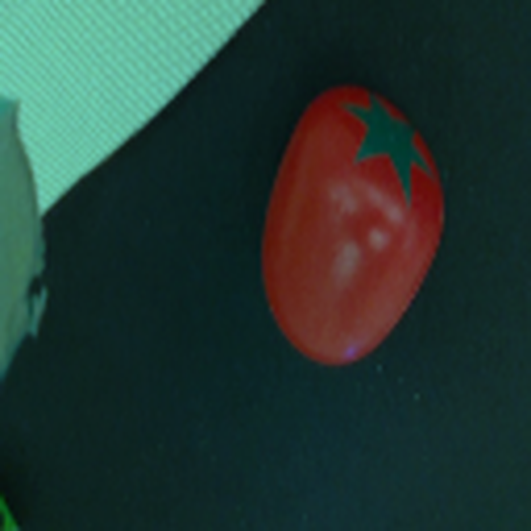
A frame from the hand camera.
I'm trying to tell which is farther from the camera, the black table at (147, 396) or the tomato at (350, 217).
The black table
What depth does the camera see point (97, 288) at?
16.8 cm
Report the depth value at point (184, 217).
15.8 cm
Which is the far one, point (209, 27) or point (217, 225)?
Point (217, 225)
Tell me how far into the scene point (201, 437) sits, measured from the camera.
20.0 cm
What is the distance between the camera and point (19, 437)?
19.5 cm
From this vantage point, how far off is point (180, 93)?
13.9 cm
